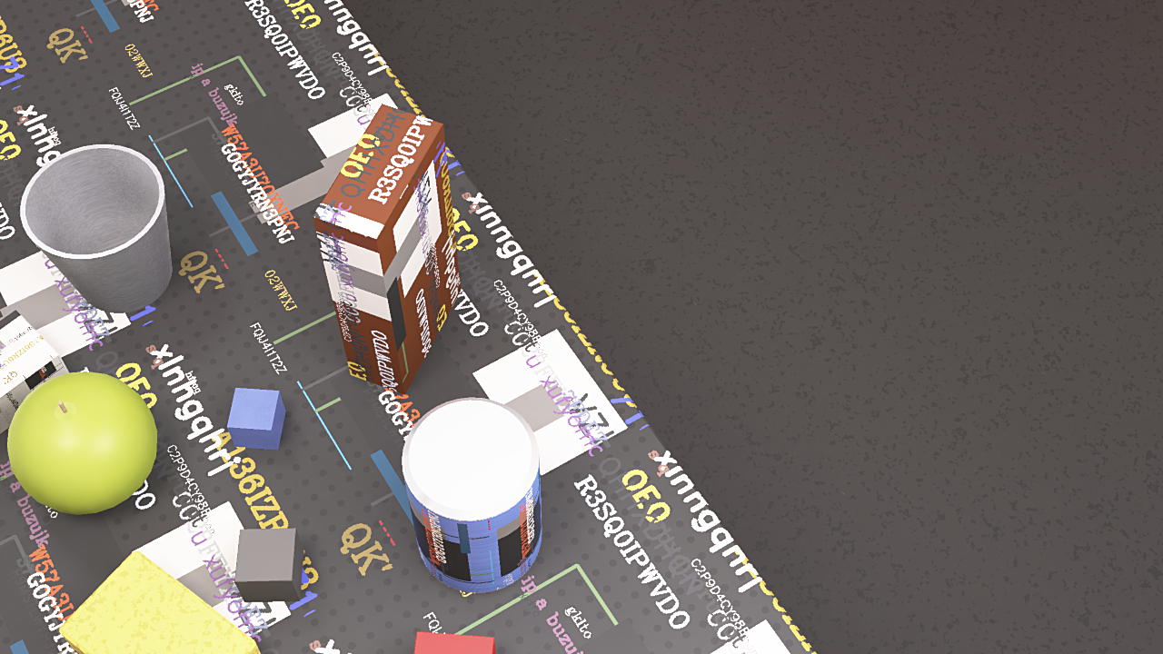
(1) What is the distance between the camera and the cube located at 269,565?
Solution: The cube located at 269,565 appears at a camera distance of 0.870 m.
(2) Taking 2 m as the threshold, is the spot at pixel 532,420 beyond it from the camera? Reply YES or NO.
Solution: NO
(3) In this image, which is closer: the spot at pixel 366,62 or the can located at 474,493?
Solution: Checking the spot at pixel 366,62 against the can located at 474,493, the one with less depth is the can located at 474,493.
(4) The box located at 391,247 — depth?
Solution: The box located at 391,247 has a depth from the camera of 0.846 m.
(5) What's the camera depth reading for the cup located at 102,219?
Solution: In camera coordinates, the cup located at 102,219 has a depth of 1.006 m.
